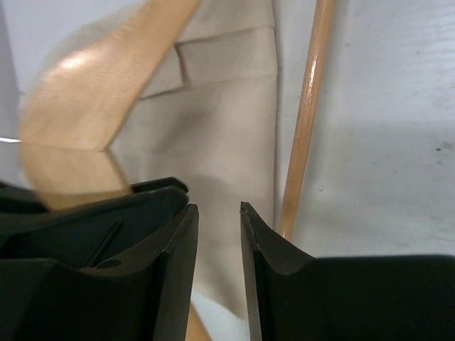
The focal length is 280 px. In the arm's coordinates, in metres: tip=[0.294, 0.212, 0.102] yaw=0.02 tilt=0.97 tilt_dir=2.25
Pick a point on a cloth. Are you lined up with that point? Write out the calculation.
Cloth: at (200, 127)
Going straight down, the gripper lands at: (284, 187)
Error right in the image ≈ -0.074 m
Error up in the image ≈ 0.042 m
Image right, in the arm's axes = (cos(yaw), sin(yaw)) = (cos(0.02), sin(0.02)) = (1.000, 0.020)
Image up, in the arm's axes = (-sin(yaw), cos(yaw)) = (-0.020, 1.000)
Move = error right × image right + error up × image up = -0.074 × (1.000, 0.020) + 0.042 × (-0.020, 1.000) = (-0.075, 0.041) m
Target = tip + move = (0.294, 0.212) + (-0.075, 0.041) = (0.219, 0.253) m
Length of the move = √((-0.075)² + 0.041²) = 0.085 m
Lined up (within 0.02 m)? 0.085 ≥ 0.02, so no
